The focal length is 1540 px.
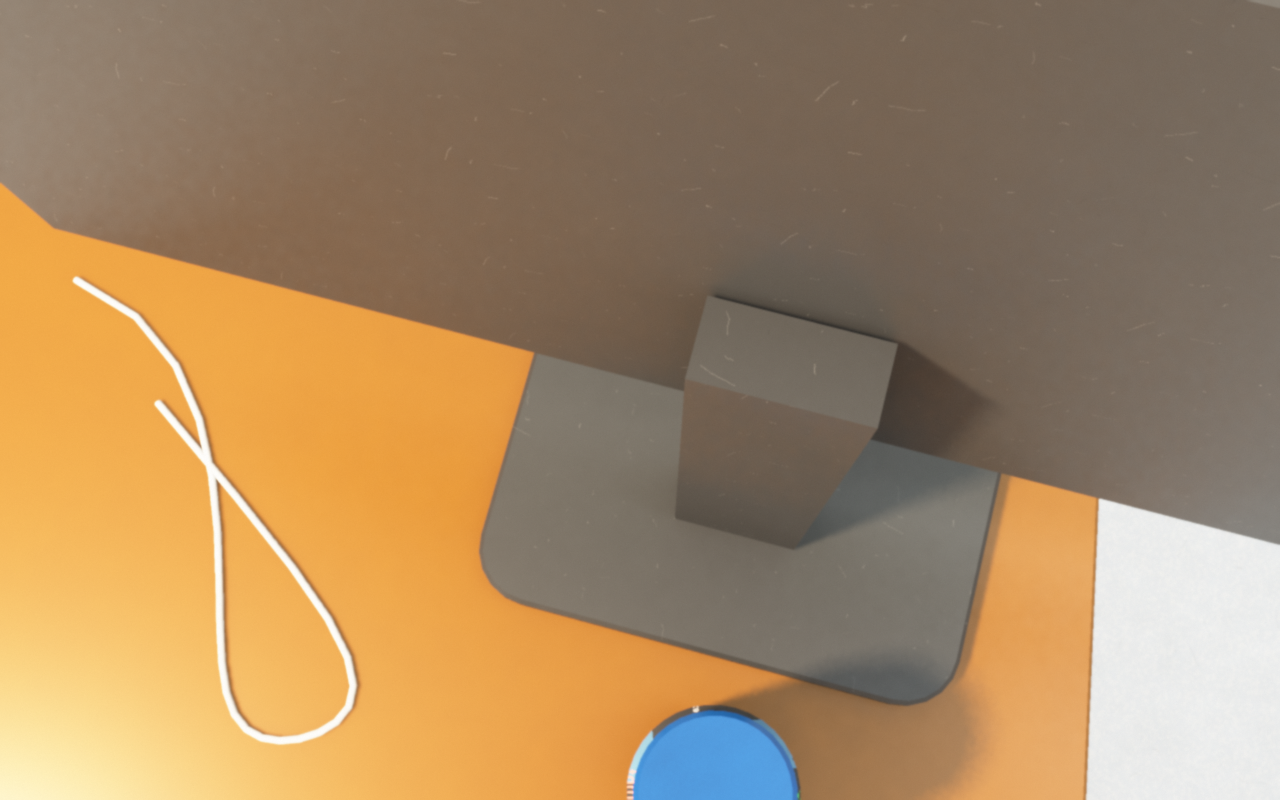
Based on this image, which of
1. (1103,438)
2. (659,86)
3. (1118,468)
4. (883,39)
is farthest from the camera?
(1118,468)

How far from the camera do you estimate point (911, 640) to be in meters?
0.681

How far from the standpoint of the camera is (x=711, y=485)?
585 mm

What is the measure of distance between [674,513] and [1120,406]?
0.287 m

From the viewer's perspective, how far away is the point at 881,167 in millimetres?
320

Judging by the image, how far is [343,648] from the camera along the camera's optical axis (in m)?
0.690

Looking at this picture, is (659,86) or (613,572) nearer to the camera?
(659,86)

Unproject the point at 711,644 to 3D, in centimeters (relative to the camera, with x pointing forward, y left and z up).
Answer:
(68.1, -3.2, -10.8)

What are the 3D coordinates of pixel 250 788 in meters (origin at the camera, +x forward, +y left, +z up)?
(0.680, 0.171, -0.171)

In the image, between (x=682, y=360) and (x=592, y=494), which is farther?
(x=592, y=494)

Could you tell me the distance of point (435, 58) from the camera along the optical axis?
327mm

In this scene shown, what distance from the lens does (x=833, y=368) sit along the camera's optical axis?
0.431 m

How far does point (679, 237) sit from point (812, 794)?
14.09 inches

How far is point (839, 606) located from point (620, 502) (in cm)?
10.8

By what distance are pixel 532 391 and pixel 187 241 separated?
0.666 ft

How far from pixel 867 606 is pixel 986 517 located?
0.067m

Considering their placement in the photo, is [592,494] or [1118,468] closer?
[1118,468]

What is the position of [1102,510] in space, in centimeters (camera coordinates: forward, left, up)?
(161.3, -48.3, -11.5)

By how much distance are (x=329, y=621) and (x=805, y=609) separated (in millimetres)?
213

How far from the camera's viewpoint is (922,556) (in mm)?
689

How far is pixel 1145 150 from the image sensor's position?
28.1 centimetres

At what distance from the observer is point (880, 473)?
697 millimetres

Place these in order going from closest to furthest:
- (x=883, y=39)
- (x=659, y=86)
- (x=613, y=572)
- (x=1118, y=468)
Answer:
(x=883, y=39), (x=659, y=86), (x=1118, y=468), (x=613, y=572)
